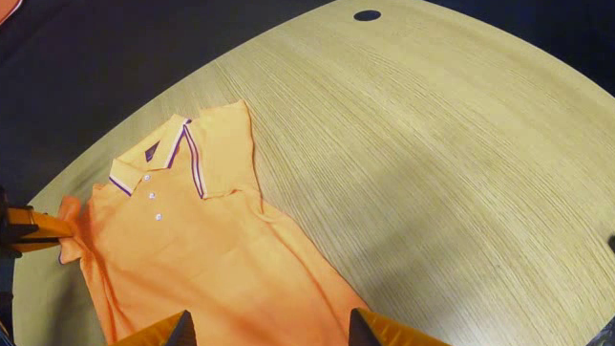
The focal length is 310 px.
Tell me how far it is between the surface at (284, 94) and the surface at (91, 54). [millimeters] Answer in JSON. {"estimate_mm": 384}
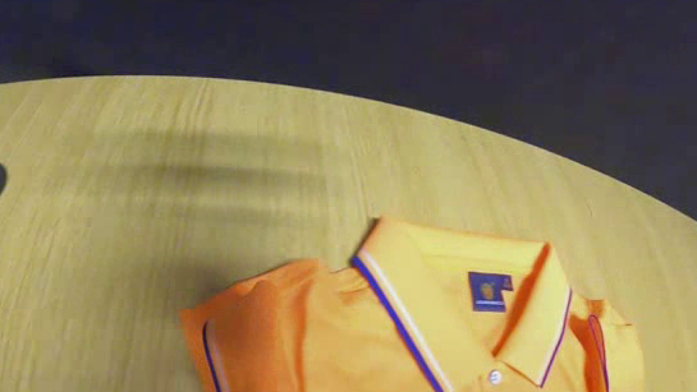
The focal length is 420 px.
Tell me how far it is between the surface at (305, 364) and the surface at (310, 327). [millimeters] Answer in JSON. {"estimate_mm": 24}
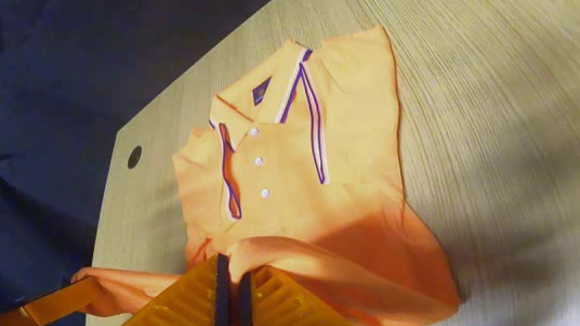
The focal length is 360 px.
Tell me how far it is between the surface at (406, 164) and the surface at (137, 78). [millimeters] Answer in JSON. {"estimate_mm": 584}
